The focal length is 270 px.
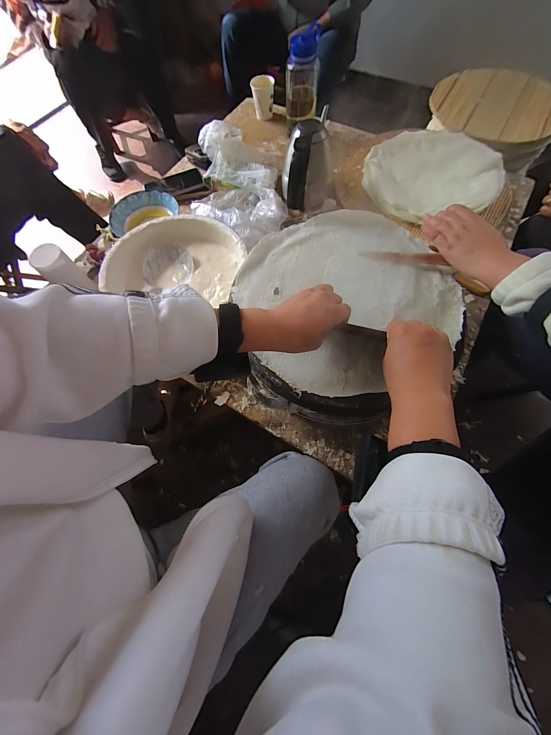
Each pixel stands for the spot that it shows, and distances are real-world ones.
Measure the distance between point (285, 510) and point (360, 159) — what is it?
0.927 metres

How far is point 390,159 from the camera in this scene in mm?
733

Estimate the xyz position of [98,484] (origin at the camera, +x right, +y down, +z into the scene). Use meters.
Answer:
(-0.166, 0.110, 0.249)

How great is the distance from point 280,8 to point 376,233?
56.04 inches

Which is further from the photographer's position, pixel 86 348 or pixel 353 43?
pixel 353 43

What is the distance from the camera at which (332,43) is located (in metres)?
1.149

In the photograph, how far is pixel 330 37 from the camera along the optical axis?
1130 mm

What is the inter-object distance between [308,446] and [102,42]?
179.0 cm

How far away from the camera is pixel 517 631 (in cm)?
72.9

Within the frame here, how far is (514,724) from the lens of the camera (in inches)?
4.66

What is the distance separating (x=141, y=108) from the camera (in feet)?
4.280

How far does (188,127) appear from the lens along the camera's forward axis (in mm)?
1677

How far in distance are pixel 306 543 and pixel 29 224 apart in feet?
4.502

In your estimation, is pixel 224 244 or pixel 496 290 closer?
pixel 496 290

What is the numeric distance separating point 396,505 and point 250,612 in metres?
0.299

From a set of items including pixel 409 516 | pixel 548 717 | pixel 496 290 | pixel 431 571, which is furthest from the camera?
pixel 548 717

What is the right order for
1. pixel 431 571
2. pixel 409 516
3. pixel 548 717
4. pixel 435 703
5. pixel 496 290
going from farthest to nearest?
pixel 548 717, pixel 496 290, pixel 409 516, pixel 431 571, pixel 435 703

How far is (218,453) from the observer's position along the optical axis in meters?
0.920

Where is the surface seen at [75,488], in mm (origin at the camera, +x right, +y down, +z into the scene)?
(-163, 99, 217)

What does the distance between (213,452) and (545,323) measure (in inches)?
34.72

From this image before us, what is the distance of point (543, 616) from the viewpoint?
735 millimetres

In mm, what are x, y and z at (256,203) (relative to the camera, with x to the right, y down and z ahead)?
(-48, -423, 685)

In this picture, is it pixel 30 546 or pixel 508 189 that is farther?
pixel 508 189
